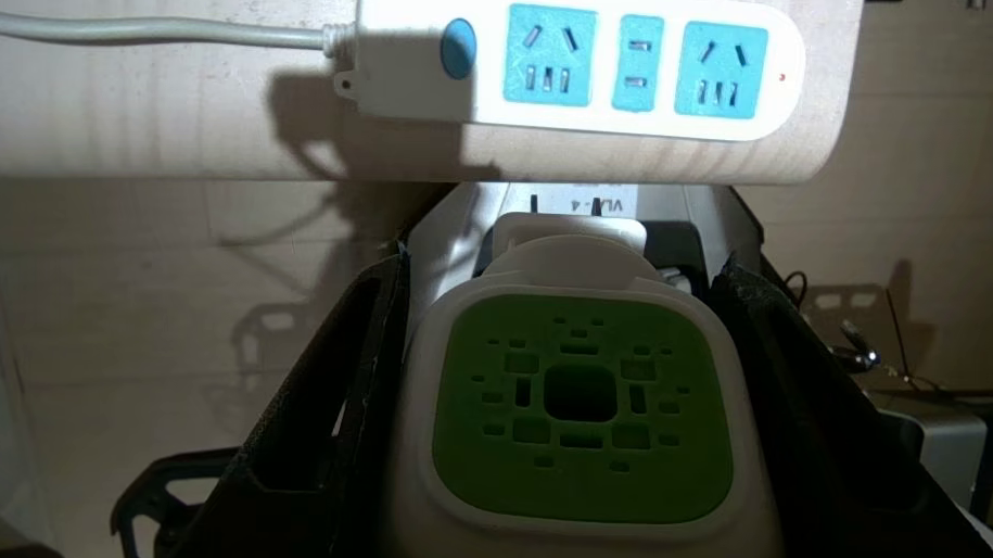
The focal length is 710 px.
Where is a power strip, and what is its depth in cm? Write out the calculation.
Pixel: (511, 51)
Opposite edges: (355, 37), (801, 83)
Apparent size = sqrt((801 - 355)^2 + (83 - 37)^2) = 448 px
Physical size: about 17.0 cm
Distance = focal length * physical size / apparent size = 710 * 17.0 / 448 = 26.9 cm
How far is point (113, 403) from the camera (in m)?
1.077
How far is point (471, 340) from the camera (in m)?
0.099
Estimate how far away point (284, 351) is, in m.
1.086
